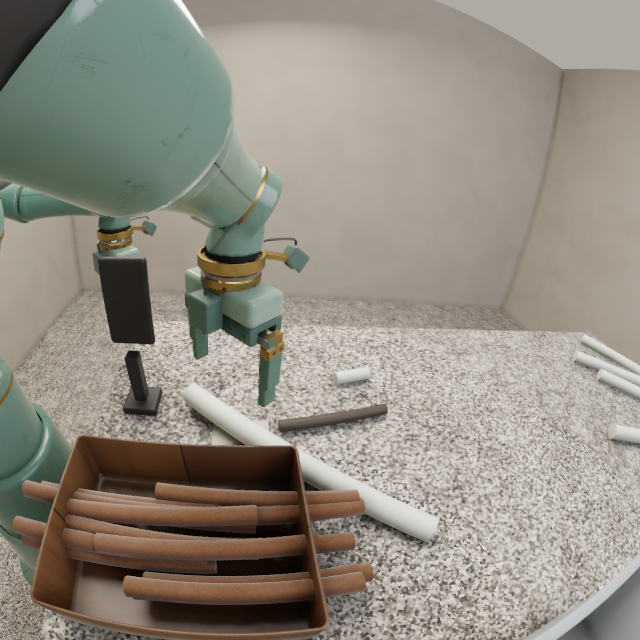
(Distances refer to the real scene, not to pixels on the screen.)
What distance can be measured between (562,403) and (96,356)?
2176 millimetres

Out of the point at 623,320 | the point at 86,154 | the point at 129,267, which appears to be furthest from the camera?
the point at 623,320

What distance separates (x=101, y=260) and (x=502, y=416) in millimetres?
755

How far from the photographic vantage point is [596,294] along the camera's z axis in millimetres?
1966

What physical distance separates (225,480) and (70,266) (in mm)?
2532

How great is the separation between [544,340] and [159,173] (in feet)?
3.785

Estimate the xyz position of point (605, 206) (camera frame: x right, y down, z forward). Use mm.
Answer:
(2232, -887, 1804)

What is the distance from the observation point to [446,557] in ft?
1.096

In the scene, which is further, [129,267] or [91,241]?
[91,241]

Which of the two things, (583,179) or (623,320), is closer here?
(623,320)

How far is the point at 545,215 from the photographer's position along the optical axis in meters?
2.470

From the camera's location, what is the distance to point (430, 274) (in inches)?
109.30

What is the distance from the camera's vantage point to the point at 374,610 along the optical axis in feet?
0.890

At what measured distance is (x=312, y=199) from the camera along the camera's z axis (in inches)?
89.92

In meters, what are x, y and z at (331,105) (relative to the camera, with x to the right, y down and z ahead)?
(0.079, -1.471, 1.946)

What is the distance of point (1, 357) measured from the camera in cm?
39.2

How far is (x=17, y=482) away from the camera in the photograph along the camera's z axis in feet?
1.159

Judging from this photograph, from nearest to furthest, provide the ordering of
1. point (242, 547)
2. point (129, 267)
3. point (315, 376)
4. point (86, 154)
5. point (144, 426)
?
point (86, 154)
point (242, 547)
point (129, 267)
point (144, 426)
point (315, 376)

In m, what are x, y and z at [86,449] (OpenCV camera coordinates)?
(-0.297, 0.165, 0.326)

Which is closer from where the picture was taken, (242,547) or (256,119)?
(242,547)

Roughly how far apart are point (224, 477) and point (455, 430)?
405mm

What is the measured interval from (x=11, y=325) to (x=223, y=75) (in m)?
2.164

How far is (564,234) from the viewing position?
2269 millimetres
